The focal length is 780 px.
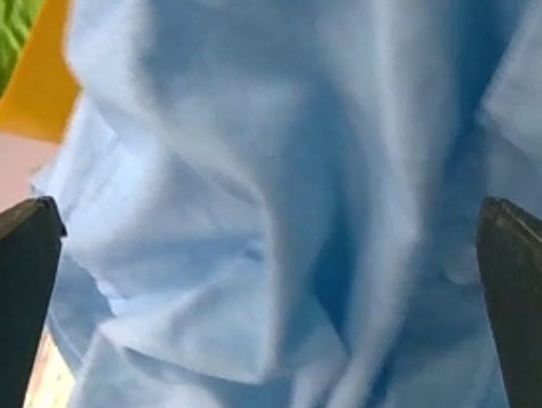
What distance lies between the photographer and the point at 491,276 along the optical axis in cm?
14.2

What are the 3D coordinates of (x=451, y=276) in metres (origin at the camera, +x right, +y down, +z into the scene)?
(0.041, 0.016, 0.175)

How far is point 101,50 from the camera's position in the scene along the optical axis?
16.8 cm

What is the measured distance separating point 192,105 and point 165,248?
0.05 metres

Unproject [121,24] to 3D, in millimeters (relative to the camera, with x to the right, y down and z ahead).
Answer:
(-31, -38, 160)

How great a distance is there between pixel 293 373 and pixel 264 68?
73 millimetres

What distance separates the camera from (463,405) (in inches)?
7.70

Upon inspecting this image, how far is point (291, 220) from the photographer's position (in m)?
0.16

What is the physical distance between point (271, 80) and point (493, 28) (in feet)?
0.15

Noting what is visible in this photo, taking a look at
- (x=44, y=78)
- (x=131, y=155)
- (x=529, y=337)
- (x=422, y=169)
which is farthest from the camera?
(x=44, y=78)

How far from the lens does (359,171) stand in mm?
166

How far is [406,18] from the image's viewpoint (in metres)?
0.13

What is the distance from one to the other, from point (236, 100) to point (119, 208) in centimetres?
5.3

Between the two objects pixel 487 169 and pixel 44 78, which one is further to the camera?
pixel 44 78

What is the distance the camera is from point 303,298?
173mm

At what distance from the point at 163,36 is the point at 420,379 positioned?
10.1 cm

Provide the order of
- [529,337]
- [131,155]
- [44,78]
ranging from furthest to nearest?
[44,78] > [131,155] > [529,337]

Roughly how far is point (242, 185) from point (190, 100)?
0.066 ft

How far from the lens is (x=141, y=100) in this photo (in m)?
0.16

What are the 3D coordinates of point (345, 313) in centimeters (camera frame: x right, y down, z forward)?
(1.7, 2.5, 18.0)

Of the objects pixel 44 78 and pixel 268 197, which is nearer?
pixel 268 197

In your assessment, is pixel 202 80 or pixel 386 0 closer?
pixel 386 0

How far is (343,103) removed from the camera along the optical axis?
16.2 centimetres
